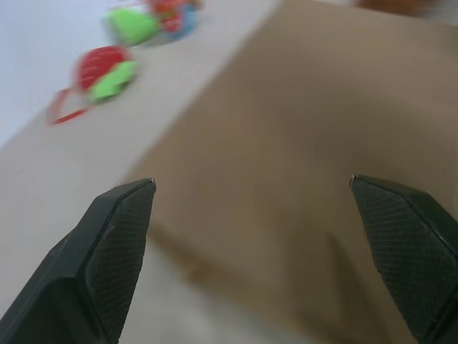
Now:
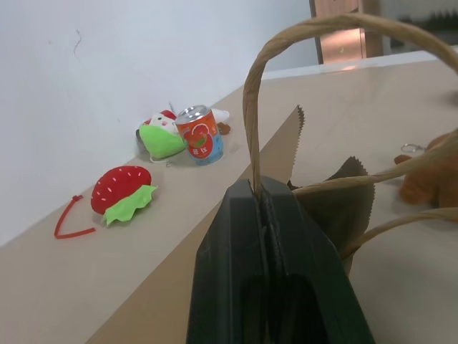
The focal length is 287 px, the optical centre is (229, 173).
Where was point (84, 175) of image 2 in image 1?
[65, 69]
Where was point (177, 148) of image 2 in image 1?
[151, 30]
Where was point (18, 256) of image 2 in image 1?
[23, 143]
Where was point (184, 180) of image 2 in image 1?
[163, 55]
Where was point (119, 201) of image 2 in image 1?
[103, 78]
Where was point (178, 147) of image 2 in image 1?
[151, 28]
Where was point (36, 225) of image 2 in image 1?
[31, 120]
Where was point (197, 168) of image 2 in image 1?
[173, 43]
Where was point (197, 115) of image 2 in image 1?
out of view
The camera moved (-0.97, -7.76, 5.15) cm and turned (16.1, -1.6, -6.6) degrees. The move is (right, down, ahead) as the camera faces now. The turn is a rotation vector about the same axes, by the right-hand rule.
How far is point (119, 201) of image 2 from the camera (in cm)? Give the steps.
Match in image 1: (103, 78)
Lens distortion: small
Corrected for the turn = (103, 78) rotated by (-16.1, 1.6, 6.6) degrees = (126, 150)
Shift in y = 150 - 201 = -51 px
Pixels from centre = 150 - 173 = -23 px
Depth = (focal length * move down - pixels from centre * move ahead) / shift = (287 * (-7.76) - (-23) * 5.15) / (-51) = (-2227.12 - (-118.45)) / (-51) = -2108.67 / (-51) = 41.3 cm
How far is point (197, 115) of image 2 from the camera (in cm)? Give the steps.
Match in image 1: out of view, so can't triangulate
Estimated depth: about 45.2 cm
